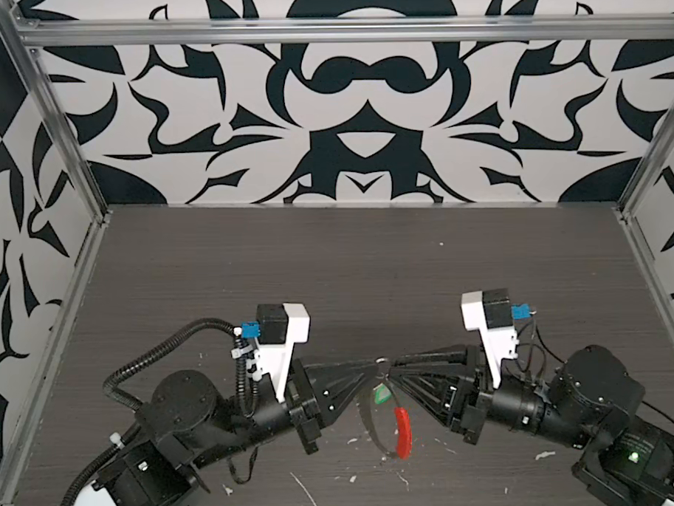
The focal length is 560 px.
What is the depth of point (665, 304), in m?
1.13
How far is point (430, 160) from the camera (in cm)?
119.2
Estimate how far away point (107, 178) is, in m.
1.23
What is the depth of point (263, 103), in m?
1.08
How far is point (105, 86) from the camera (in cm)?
104.1
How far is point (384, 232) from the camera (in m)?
1.25
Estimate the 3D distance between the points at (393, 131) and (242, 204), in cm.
37.8
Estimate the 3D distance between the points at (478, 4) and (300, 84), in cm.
34.2
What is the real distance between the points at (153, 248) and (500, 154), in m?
0.77
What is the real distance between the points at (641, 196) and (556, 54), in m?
0.41
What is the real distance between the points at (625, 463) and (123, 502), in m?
0.46
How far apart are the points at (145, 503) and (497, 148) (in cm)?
95.6
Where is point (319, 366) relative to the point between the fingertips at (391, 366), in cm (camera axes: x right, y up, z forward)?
-7.6, 0.5, -2.5
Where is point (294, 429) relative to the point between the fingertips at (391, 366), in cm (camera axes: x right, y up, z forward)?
-9.8, -4.8, -6.3
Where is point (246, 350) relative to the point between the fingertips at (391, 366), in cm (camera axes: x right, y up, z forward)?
-14.3, 2.8, -7.0
